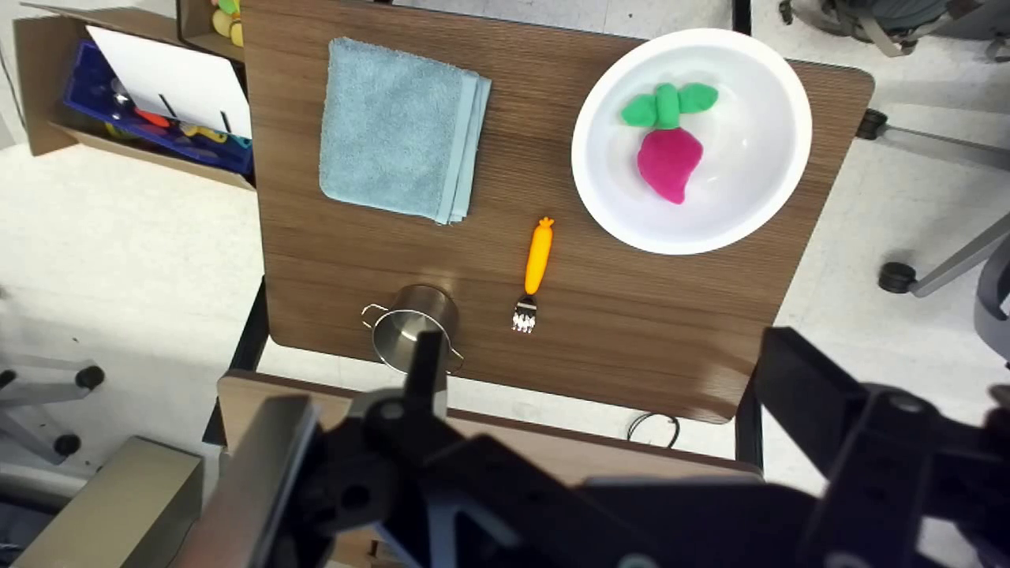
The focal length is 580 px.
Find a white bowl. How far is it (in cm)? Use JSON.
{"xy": [752, 131], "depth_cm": 54.6}
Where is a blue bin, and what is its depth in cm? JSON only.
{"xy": [89, 93], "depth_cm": 116.2}
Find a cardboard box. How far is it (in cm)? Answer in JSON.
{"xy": [47, 36], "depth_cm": 107.6}
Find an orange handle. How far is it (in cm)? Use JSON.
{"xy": [541, 233], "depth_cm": 64.4}
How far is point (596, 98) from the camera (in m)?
0.516
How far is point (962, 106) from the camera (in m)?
1.150
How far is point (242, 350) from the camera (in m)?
0.734
